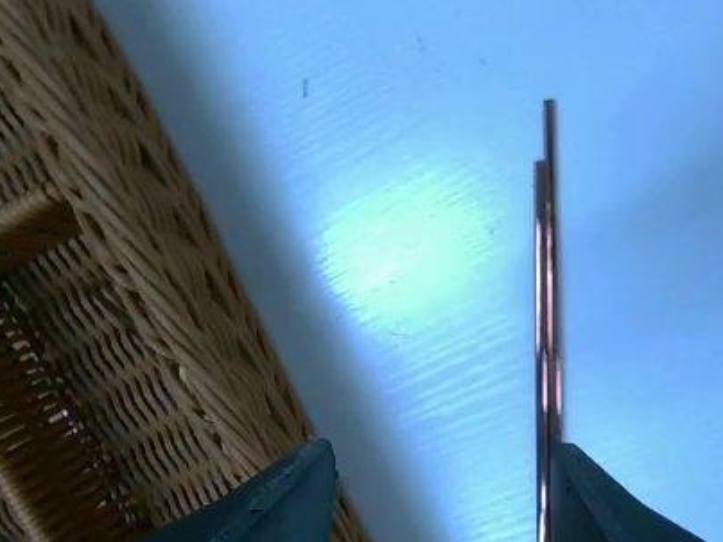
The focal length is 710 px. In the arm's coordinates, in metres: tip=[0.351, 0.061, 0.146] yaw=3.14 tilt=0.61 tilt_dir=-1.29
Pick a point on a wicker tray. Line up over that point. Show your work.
Wicker tray: at (81, 381)
Going straight down, the gripper lands at: (519, 319)
Error right in the picture ≈ -0.188 m
Error up in the picture ≈ -0.032 m
Picture right, in the arm's axes = (cos(yaw), sin(yaw)) = (cos(3.14), sin(3.14)) = (-1.000, 0.002)
Picture up, in the arm's axes = (-sin(yaw), cos(yaw)) = (-0.002, -1.000)
Move = error right · picture right + error up · picture up = -0.188 · (-1.000, 0.002) + (-0.032) · (-0.002, -1.000) = (0.188, 0.032) m
Goal = tip + move = (0.351, 0.061) + (0.188, 0.032) = (0.539, 0.093) m
Length of the move = √(0.188² + 0.032²) = 0.191 m
Already lined up (within 0.02 m)? 0.191 ≥ 0.02, so no
